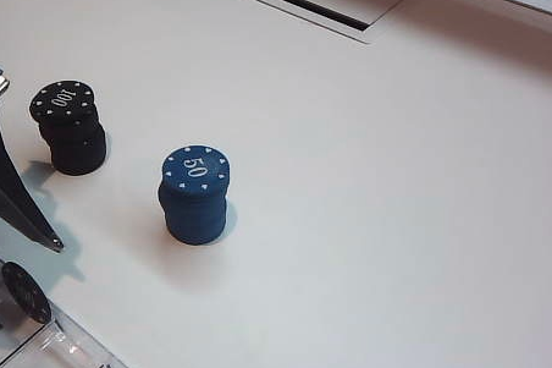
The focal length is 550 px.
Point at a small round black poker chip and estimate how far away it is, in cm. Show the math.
Location: (27, 292)
Edges: (4, 264), (49, 321)
Apparent span = sqrt((49 - 4)^2 + (321 - 264)^2) = 73 px
True span ≈ 4.0 cm
Distance from the camera = focal length * true span / apparent span = 550 * 4.0 / 73 = 30.1 cm
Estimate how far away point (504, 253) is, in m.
0.338
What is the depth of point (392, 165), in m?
0.392
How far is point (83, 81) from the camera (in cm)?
46.6
